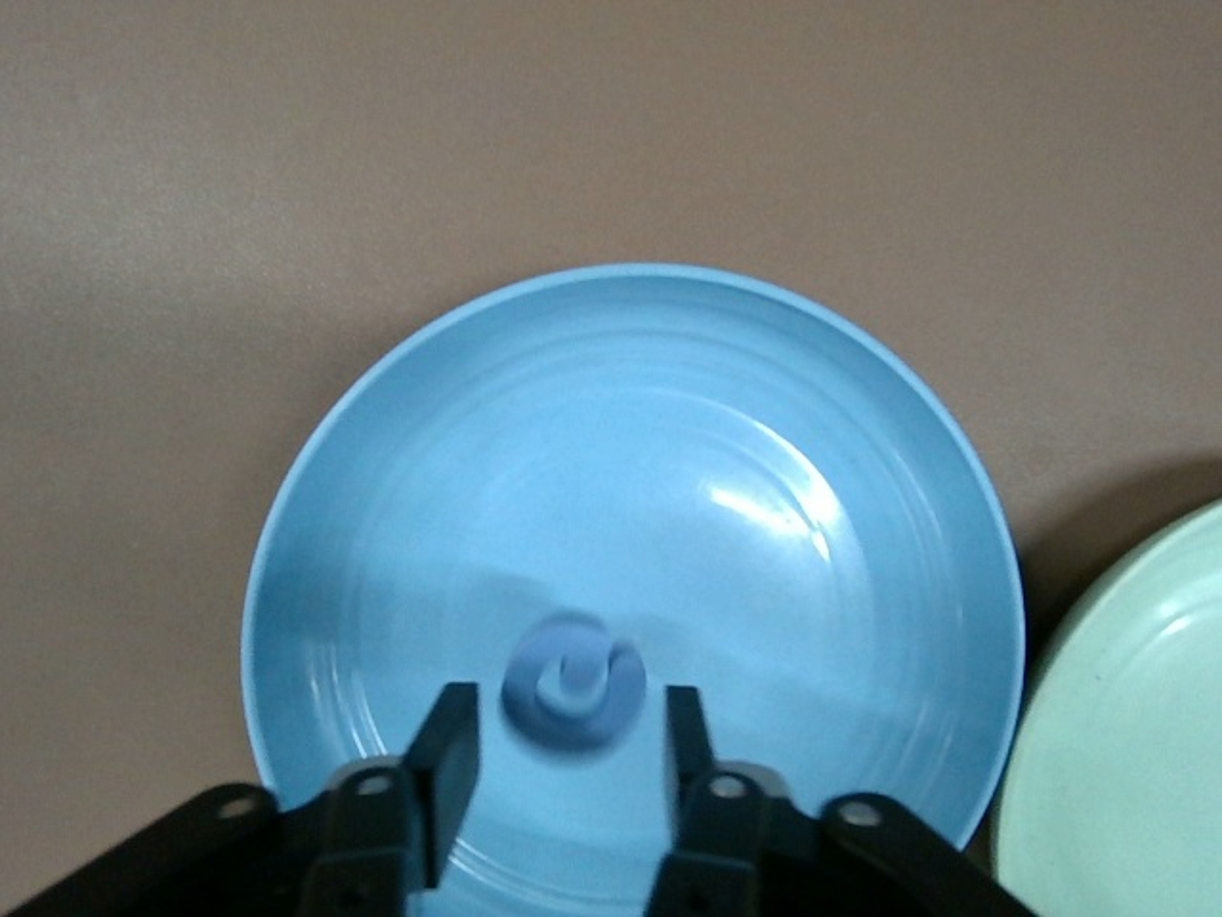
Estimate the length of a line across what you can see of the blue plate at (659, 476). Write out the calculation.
Real size: about 19.1 cm
Edges: (242, 669), (998, 507)
Size in pixels = sqrt((998 - 242)^2 + (669 - 507)^2) = 773 px
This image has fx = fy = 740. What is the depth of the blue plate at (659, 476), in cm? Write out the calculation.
Distance from the camera = focal length * real size / size in pixels = 740 * 19.1 / 773 = 18.3 cm
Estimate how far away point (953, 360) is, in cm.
21.0
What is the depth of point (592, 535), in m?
0.201
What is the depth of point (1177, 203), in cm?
21.1
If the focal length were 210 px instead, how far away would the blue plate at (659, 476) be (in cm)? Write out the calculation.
Distance from the camera = focal length * real size / size in pixels = 210 * 19.1 / 773 = 5.2 cm
